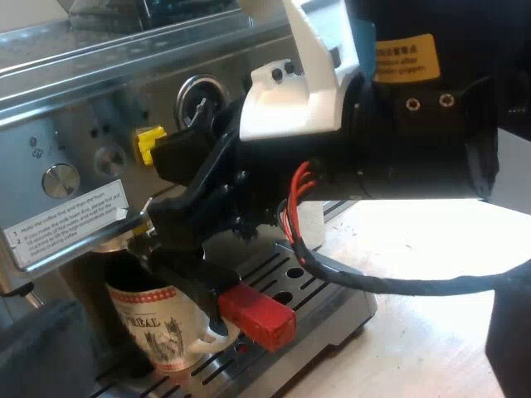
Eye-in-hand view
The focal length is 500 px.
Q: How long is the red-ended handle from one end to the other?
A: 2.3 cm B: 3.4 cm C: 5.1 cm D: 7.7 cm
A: C
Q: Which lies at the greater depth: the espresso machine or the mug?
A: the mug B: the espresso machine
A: A
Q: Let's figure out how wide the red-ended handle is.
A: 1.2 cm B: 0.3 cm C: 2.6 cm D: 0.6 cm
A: C
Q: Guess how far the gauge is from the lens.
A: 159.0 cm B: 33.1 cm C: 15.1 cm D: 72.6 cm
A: B
